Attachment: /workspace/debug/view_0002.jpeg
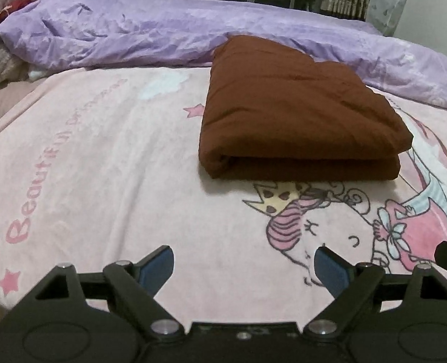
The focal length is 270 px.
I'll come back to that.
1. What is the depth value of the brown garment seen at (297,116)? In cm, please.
approx. 31.0 centimeters
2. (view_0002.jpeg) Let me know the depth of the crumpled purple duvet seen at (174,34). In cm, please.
approx. 68.8 centimeters
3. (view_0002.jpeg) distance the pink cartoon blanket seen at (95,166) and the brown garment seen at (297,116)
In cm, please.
approx. 28.2 centimeters
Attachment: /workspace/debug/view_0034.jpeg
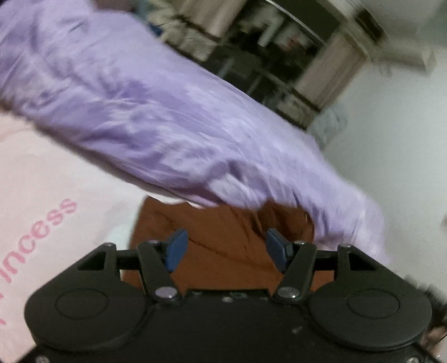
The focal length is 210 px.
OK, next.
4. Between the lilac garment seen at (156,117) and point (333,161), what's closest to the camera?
the lilac garment seen at (156,117)
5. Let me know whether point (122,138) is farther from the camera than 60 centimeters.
no
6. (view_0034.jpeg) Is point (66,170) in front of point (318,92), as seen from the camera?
yes
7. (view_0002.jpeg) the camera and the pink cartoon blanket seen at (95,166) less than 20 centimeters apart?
no
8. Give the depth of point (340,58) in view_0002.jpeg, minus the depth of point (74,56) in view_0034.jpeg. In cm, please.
29.0 centimeters
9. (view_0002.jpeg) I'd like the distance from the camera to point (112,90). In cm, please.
approx. 53.6 centimeters
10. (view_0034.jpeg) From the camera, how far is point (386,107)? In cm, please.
approx. 161.7 centimeters
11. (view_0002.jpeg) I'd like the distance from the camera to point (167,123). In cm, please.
approx. 44.3 centimeters
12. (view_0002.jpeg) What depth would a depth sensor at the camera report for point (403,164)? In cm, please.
approx. 39.9 centimeters
